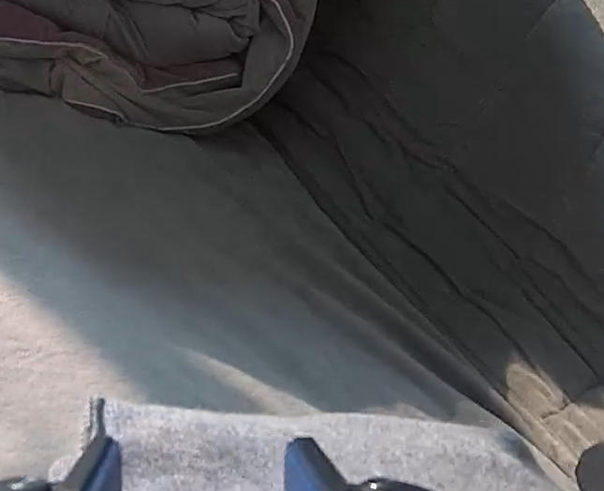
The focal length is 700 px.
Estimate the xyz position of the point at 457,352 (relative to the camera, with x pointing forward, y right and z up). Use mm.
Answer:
(530, 121, -81)

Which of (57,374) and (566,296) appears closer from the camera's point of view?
(57,374)

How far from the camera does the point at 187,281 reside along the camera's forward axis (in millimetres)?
464

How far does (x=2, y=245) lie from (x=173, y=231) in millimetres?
145

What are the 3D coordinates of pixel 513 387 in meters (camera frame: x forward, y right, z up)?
(0.499, 0.159, -0.102)

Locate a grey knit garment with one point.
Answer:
(407, 453)

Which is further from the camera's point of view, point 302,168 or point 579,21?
point 302,168

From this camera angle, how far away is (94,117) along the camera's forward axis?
67.5 cm

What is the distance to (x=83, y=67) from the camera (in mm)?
670

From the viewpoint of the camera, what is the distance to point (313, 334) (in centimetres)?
47.1

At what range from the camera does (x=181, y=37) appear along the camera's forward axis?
707mm

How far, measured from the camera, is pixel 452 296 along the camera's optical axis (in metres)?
0.58

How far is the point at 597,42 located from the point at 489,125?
0.14 meters

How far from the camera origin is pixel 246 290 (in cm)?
48.8

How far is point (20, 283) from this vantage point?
0.38 meters

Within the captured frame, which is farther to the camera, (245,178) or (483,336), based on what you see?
(245,178)

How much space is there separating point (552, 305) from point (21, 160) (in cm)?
44.0

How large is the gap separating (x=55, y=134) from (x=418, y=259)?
1.119 ft
